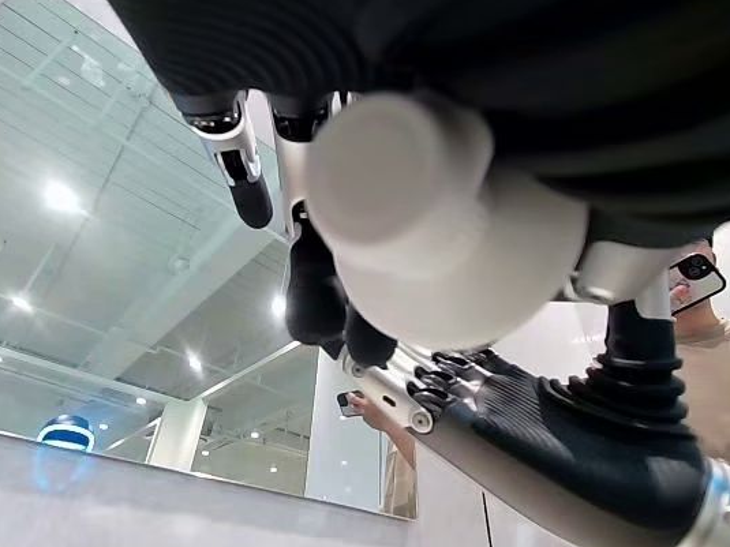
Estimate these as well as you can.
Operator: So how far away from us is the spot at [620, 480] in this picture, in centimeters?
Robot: I'd estimate 13.2 cm.
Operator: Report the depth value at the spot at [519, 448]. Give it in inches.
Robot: Around 5.6 in.
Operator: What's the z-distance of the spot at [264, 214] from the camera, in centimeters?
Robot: 15.1 cm, roughly.
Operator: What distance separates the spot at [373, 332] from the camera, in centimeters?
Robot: It's about 12.0 cm away.
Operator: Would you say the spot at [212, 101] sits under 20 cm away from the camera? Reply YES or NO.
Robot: YES
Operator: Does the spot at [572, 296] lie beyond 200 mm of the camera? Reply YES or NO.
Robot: NO
